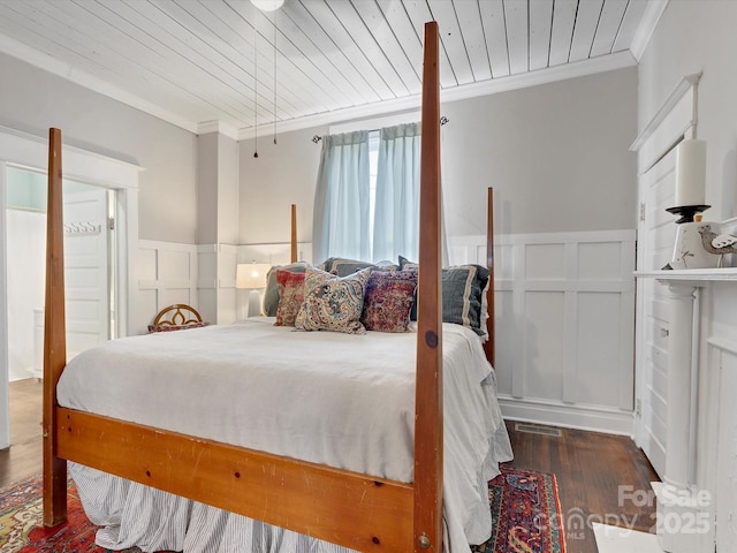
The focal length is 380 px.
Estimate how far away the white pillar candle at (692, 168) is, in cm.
130.8
